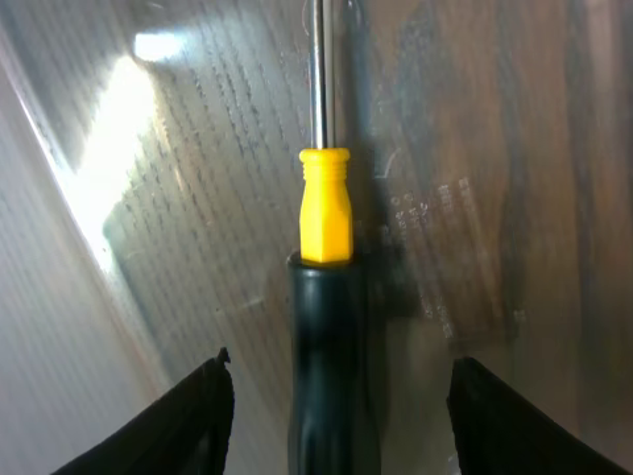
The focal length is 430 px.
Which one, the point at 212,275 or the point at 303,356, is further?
the point at 212,275

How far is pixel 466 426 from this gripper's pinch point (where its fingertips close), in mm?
28

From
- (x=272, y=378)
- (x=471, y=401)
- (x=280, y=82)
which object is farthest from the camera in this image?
(x=272, y=378)

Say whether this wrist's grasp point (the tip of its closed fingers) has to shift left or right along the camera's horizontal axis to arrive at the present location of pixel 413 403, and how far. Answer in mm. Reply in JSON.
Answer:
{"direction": "right", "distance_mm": 21}

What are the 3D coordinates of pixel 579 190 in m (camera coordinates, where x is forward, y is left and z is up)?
(0.091, -0.058, 0.010)

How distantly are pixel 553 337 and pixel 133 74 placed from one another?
12.0 cm

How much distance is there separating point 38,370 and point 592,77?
6.78 inches

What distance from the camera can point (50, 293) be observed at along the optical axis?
0.13 m

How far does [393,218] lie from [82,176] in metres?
0.08

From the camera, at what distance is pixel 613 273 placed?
0.10m

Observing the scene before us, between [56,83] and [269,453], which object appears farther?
[269,453]

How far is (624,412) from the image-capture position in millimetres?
103

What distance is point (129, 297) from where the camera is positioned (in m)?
0.12

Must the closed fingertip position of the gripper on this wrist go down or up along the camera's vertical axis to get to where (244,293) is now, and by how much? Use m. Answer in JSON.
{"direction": "up", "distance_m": 0.019}

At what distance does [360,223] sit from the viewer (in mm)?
103

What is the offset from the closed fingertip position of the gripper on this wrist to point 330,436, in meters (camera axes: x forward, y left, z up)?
(0.002, 0.002, -0.010)

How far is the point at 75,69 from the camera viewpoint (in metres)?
0.11

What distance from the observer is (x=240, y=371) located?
4.87 inches

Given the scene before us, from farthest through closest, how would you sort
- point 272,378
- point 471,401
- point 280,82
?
point 272,378 > point 280,82 > point 471,401

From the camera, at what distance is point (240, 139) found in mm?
104

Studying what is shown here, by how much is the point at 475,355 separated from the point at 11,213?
0.436ft

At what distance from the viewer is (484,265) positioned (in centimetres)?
10.0

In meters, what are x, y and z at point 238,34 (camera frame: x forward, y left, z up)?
(0.097, 0.018, 0.046)

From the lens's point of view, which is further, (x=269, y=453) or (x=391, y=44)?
(x=269, y=453)

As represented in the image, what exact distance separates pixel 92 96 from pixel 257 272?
0.06 m

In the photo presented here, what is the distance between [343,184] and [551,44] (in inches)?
2.03

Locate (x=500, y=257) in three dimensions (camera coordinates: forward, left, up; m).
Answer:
(0.099, -0.044, -0.005)
